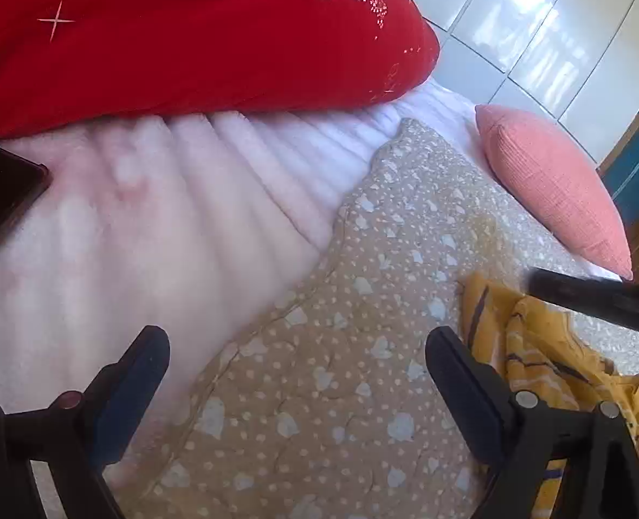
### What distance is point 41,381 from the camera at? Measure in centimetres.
9.3 centimetres

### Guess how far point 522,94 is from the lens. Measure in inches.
61.4 inches

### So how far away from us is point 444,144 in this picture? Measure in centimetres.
46.2 centimetres

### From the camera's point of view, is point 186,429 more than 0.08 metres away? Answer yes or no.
yes

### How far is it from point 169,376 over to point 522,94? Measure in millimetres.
2196 millimetres

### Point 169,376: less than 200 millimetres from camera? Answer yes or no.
yes

